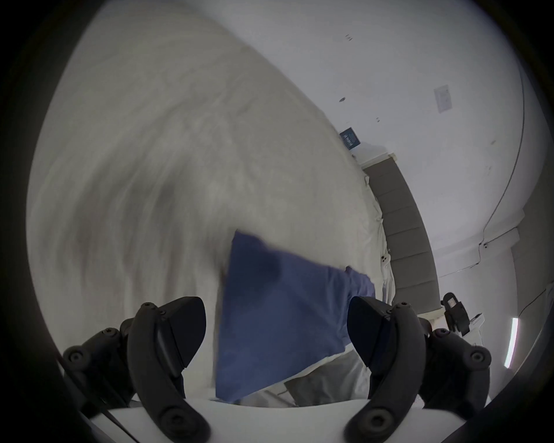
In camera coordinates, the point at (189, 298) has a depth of 7.9 centimeters.
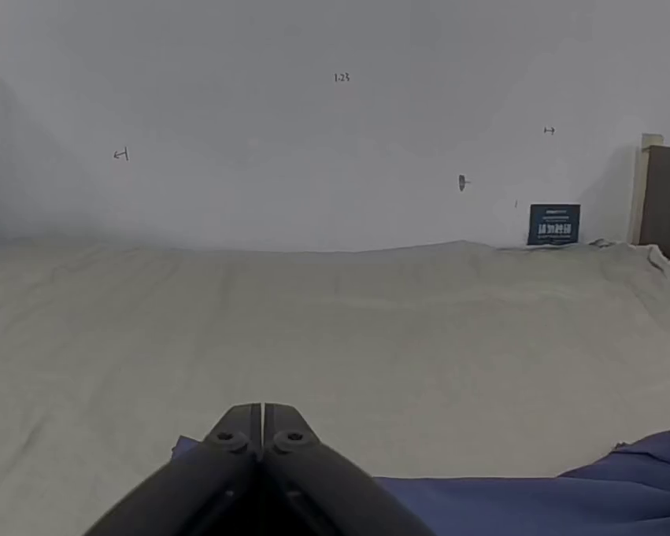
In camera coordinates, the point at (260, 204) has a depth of 120.6 centimeters.
